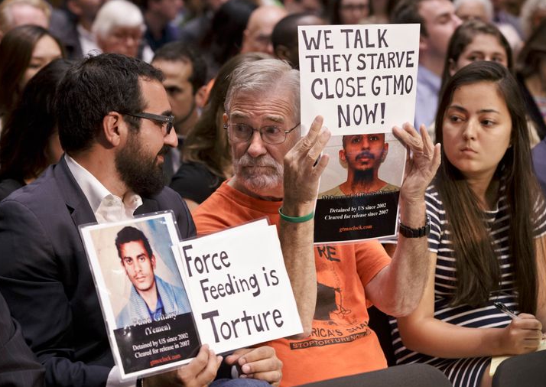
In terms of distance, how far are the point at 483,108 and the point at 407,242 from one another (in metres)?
1.33

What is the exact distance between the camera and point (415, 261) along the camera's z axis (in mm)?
5812

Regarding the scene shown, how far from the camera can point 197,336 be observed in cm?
466

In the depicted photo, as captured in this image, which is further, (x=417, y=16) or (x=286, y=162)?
(x=417, y=16)

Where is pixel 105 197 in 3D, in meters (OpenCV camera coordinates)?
(-0.53, 0.01, 5.35)

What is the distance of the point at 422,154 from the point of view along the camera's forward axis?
5.57 metres

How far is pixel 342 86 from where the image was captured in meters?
5.27

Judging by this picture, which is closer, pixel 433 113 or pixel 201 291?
pixel 201 291

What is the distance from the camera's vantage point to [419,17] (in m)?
12.5

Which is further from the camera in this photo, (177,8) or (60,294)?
(177,8)

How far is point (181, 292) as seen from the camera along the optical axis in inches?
184

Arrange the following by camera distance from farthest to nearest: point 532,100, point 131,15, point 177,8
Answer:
point 177,8 → point 131,15 → point 532,100

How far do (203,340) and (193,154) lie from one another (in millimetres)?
3963

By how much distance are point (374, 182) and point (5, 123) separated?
9.22 ft

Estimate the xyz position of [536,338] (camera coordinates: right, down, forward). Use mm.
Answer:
(946, 521, 6039)

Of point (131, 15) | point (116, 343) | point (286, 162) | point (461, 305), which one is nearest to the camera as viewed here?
point (116, 343)

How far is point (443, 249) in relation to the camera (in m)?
6.69

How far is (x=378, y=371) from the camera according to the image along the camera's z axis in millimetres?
4586

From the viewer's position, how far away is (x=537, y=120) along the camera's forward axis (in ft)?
35.2

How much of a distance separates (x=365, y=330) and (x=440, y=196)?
1.03 m

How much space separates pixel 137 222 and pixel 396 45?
1289 millimetres

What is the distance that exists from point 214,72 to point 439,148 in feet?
26.1

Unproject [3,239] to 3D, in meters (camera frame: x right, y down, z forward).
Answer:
(-0.81, 0.14, 5.06)
